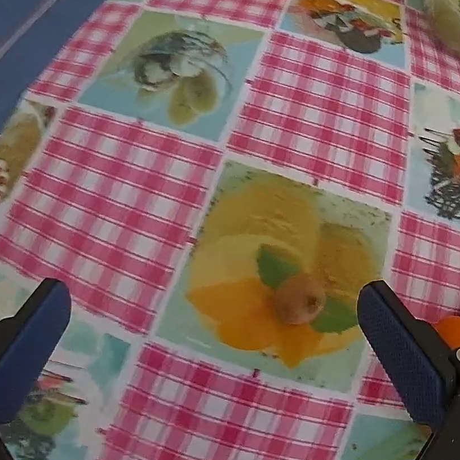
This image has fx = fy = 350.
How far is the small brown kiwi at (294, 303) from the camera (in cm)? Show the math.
Real size ≈ 2.7 cm
Endpoints: (280, 318), (319, 279)
Size in the image = √((319 - 280)² + (318 - 279)²) = 55 px
Distance from the camera = focal length × real size / size in the image = 350 × 2.7 / 55 = 17.2 cm
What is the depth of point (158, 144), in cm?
22.3
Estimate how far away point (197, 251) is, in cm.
19.2
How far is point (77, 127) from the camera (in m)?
0.231
